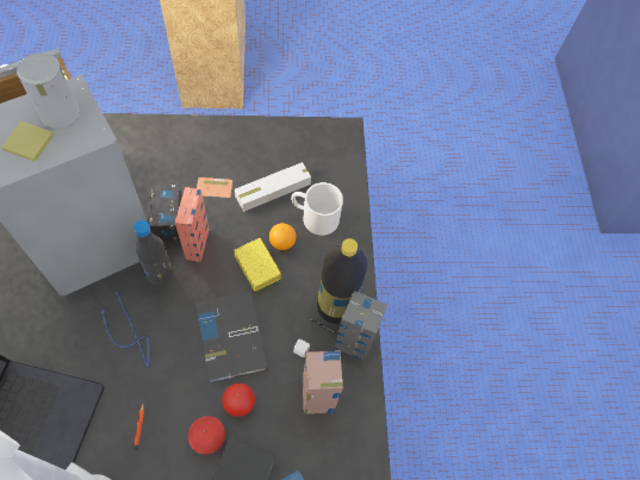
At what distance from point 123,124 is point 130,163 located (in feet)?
0.42

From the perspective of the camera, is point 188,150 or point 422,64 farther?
point 422,64

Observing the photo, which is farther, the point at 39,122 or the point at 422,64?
the point at 422,64

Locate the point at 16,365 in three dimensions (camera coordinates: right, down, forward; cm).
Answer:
(-64.5, 26.6, 133.9)

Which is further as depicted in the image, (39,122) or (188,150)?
(188,150)

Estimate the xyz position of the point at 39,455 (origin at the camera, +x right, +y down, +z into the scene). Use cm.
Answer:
(-56.0, 43.2, 125.9)

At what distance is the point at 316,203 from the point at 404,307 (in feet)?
2.55

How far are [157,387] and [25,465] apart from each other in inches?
21.14

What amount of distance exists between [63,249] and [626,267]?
1.98m

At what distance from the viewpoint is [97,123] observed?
111.9cm

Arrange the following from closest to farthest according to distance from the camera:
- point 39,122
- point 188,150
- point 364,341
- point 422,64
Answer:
1. point 39,122
2. point 364,341
3. point 188,150
4. point 422,64

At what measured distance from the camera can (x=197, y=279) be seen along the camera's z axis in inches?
57.80

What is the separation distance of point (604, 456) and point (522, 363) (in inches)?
14.99

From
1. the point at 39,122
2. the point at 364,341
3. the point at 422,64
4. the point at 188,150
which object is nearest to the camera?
the point at 39,122

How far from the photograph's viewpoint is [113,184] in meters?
1.19

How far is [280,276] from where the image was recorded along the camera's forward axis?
146.2cm

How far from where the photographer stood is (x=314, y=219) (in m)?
1.49

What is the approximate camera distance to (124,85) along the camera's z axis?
8.455ft

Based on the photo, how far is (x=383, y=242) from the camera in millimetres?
2318

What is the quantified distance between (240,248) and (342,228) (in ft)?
0.86

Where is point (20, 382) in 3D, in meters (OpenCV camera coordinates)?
(-0.627, 0.300, 1.322)

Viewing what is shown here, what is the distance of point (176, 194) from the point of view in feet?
4.86

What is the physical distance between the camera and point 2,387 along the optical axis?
131.5 cm
